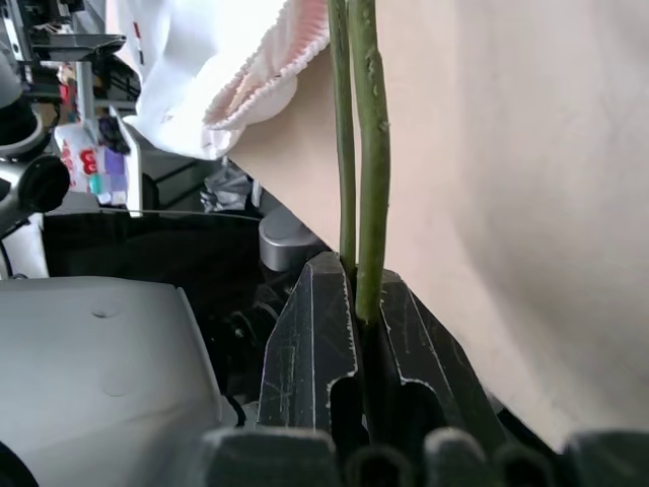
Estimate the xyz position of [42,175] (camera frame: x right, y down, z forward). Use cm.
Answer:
(-27.0, -6.4, 38.6)

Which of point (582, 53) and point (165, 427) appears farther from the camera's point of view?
point (165, 427)

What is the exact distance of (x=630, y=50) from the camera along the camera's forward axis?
0.268 feet

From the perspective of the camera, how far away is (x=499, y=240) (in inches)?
4.43

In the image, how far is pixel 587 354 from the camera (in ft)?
0.318

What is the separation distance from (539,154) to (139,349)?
0.290 metres

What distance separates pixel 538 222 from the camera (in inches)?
4.04

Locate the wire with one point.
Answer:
(368, 152)

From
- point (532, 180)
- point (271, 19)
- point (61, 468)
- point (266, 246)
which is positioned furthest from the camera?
point (266, 246)

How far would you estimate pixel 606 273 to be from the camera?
0.091 m

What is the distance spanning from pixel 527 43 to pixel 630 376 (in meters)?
0.082

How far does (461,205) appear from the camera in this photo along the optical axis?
12.1cm

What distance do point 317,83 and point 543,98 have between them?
9.3cm

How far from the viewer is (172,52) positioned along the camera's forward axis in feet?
0.954

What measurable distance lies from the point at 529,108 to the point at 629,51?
0.022m

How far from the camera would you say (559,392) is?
10.4 centimetres

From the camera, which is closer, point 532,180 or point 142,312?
point 532,180

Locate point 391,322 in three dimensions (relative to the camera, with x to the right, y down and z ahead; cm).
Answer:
(1.2, 1.3, 6.7)
